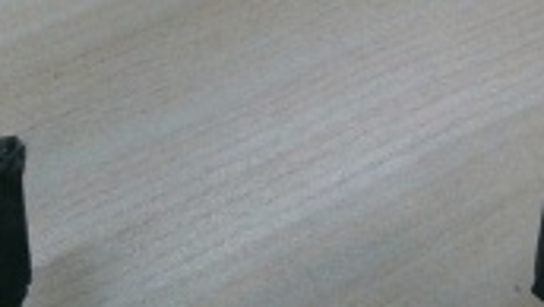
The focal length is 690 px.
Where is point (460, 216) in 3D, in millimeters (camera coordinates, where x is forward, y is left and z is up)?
(126, -34, -11)

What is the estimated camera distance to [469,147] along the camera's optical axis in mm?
132

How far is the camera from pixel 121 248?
11.7 cm

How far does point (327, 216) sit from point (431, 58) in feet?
0.134

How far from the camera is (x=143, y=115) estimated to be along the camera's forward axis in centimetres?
12.8

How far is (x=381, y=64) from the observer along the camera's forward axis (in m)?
0.138

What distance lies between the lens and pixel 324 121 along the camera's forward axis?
13.1 centimetres

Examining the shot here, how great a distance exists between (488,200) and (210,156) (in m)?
0.051

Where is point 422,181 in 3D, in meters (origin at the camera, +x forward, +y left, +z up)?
(0.128, -0.027, -0.005)

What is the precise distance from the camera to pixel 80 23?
0.135m

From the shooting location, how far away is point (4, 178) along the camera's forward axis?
0.084 meters

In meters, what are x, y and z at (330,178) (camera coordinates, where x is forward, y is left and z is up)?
(0.127, -0.010, -0.005)

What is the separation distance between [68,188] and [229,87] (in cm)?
3.6

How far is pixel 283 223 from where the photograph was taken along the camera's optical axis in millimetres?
122

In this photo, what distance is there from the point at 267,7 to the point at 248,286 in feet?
0.189

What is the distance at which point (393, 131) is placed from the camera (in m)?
0.132

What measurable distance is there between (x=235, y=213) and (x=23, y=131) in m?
0.042

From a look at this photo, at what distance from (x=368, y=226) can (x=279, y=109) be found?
28 mm
